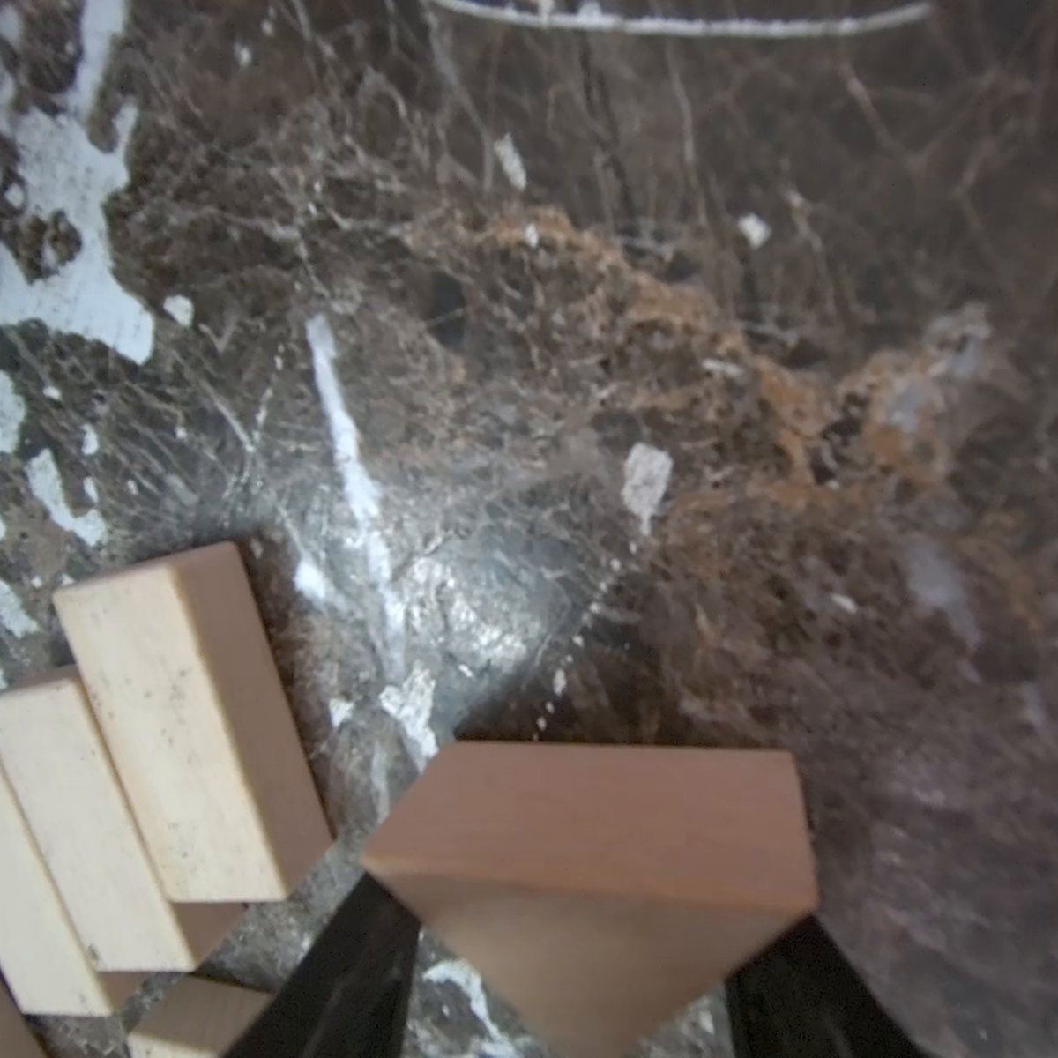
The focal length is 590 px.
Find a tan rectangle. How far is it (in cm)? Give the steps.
Pixel: (139, 931)
Opposite edges: (0, 694), (192, 968)
Apparent size = √((192 - 0)² + (968 - 694)²) = 335 px
True size ≈ 6.2 cm
Depth = focal length · true size / apparent size = 590 · 6.2 / 335 = 10.9 cm
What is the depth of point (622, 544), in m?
0.09
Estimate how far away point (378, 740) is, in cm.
11.1
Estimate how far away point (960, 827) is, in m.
0.09
